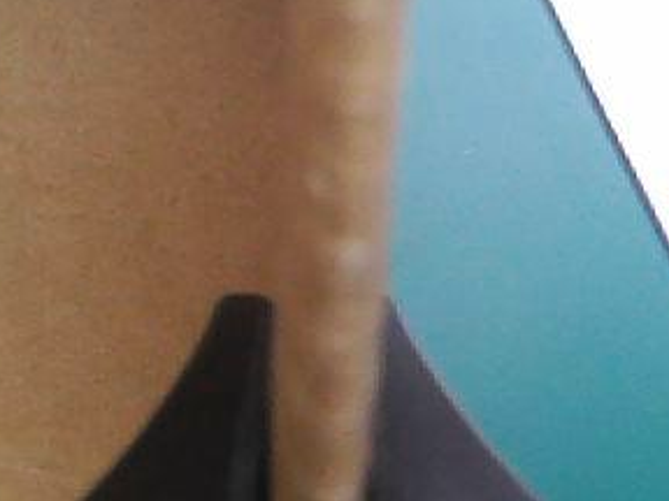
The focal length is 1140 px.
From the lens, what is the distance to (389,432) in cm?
9.3

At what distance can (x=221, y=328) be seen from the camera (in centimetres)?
11.1

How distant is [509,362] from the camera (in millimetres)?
295

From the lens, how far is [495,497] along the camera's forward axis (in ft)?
0.282

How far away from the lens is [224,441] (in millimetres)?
91

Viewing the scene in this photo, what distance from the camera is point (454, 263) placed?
290 millimetres
